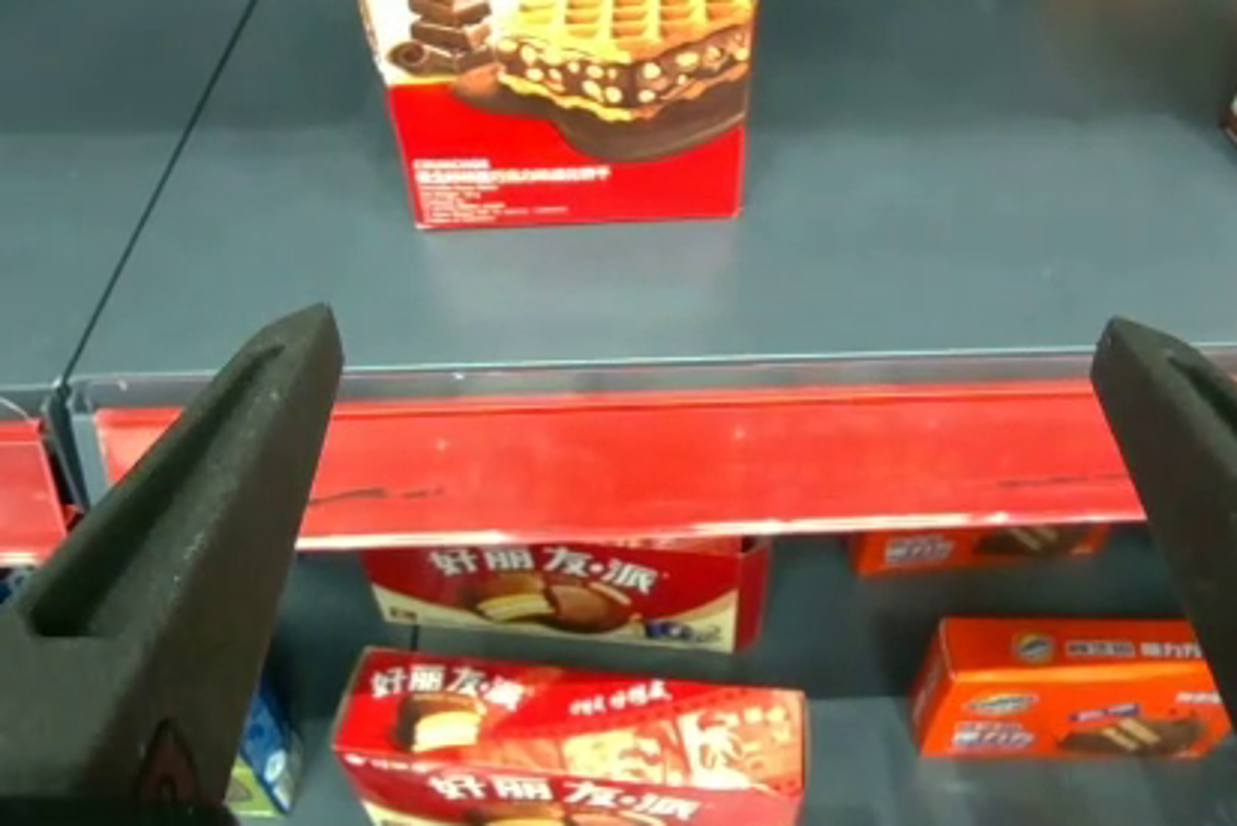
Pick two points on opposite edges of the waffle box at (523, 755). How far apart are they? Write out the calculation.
Physical size ≈ 22.4 cm
Edge pixels: (339, 737), (802, 784)
Apparent size = √((802 - 339)² + (784 - 737)²) = 465 px
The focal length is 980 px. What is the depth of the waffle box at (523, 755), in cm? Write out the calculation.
Distance from the camera = focal length · physical size / apparent size = 980 · 22.4 / 465 = 47.2 cm
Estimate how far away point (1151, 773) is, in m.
0.561
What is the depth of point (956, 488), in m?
0.253
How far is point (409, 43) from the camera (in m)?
0.230
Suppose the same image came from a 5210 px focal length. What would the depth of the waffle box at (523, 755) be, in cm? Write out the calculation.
Distance from the camera = focal length · physical size / apparent size = 5210 · 22.4 / 465 = 251.0 cm
